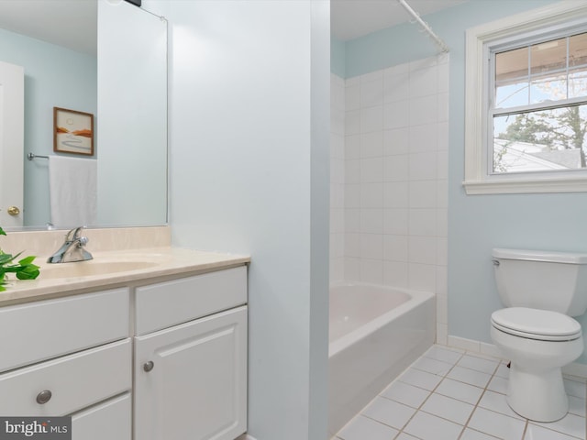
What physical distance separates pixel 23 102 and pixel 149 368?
109 cm

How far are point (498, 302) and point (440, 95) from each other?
56.2 inches

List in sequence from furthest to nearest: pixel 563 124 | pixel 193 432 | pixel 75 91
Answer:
pixel 563 124, pixel 75 91, pixel 193 432

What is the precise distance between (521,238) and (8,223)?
256cm

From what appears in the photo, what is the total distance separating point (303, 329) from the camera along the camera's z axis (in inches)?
47.6

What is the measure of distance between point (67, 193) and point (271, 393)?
1.13m

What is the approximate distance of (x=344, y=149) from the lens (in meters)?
2.86

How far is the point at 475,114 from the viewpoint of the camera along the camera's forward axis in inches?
89.0

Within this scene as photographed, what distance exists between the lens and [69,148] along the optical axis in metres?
1.41

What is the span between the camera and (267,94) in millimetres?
1284

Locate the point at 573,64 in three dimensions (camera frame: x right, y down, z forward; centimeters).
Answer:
(166, -92, 206)

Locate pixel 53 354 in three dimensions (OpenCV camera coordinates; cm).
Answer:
(-60, 34, 87)

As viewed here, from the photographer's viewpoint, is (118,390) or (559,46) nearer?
(118,390)

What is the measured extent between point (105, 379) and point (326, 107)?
3.61ft

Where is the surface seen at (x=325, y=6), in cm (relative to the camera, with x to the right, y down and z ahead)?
(11, -75, 122)

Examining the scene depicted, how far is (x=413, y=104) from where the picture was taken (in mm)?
2520

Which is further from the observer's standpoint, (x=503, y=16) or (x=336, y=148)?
(x=336, y=148)

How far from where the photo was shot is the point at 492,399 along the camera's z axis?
173 cm

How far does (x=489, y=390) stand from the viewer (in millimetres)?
1819

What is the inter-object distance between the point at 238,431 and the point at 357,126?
7.42 feet

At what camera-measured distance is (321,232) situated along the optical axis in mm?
1230

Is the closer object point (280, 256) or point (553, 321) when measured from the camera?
point (280, 256)

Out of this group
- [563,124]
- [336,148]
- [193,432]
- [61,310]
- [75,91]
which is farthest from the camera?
[336,148]
